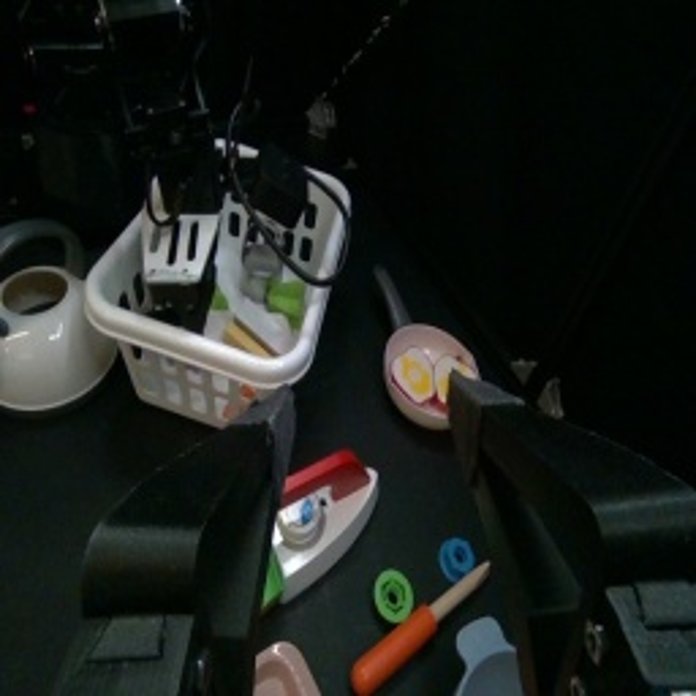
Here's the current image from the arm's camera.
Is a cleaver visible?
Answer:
no
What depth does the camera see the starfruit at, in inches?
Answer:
no starfruit in this image
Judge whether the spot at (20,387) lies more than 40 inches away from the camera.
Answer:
no
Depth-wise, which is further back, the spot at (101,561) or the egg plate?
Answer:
egg plate
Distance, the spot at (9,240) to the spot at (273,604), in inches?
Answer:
18.3
